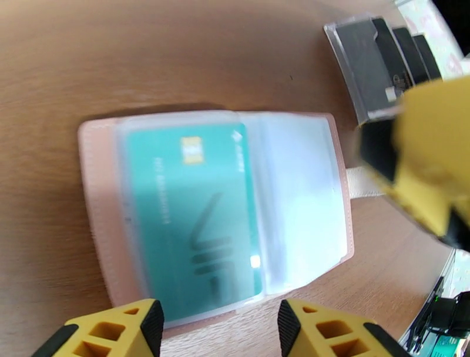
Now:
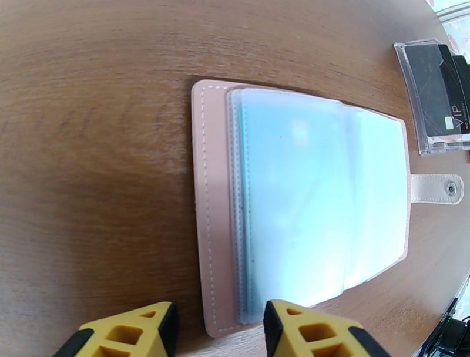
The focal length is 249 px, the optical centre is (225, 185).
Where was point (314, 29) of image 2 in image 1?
[222, 28]
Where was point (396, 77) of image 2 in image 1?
[325, 62]
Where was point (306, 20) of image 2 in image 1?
[215, 22]
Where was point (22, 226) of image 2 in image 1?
out of view
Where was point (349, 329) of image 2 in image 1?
on the gripper
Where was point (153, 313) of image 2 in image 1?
on the gripper
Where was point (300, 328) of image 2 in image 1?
on the gripper
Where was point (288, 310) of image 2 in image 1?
on the gripper
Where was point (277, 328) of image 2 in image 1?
on the gripper
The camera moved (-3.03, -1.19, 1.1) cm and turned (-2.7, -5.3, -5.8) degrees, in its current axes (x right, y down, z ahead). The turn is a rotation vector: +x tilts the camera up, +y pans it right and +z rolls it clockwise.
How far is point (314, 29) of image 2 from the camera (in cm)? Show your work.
Same point in image 1: (222, 28)
Lens distortion: too large to triangulate
Depth ≈ 11.1 cm
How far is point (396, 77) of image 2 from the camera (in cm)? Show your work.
Same point in image 1: (325, 62)
Lens distortion: too large to triangulate
Depth ≈ 14.2 cm
